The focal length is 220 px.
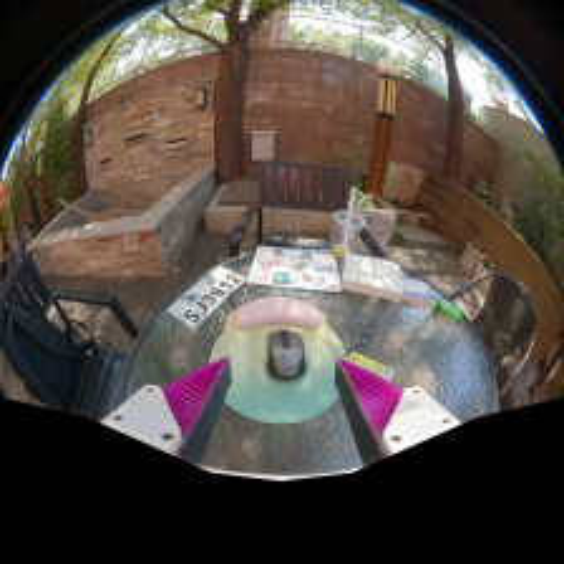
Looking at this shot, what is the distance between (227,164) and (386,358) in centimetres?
294.1

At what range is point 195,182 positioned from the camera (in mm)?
2067

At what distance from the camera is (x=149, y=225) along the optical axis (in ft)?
4.28

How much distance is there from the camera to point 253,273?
51.4 cm

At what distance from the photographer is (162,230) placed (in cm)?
144.9

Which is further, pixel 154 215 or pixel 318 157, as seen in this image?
pixel 318 157

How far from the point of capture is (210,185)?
2.50 m

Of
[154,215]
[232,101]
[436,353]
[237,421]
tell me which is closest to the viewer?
[237,421]

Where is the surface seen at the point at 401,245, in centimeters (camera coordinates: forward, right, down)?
(222.1, 135.3, -40.6)

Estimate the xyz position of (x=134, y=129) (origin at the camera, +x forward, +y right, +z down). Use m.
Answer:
(2.028, -2.176, -2.234)

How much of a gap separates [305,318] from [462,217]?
3.08 m

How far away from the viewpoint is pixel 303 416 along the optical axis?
0.27 meters

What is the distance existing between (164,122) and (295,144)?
195.5cm

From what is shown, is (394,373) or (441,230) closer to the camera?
(394,373)

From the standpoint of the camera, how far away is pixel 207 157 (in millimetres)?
2537

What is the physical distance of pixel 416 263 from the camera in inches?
77.88

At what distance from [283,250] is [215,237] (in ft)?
5.39

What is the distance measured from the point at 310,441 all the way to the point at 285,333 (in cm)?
18.3

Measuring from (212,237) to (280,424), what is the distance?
6.613 feet

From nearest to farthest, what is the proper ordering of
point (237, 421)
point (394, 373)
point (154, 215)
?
point (237, 421), point (394, 373), point (154, 215)

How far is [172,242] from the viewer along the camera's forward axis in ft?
5.41

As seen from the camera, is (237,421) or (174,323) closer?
(237,421)

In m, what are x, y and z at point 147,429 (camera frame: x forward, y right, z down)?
(0.060, -0.055, 0.060)
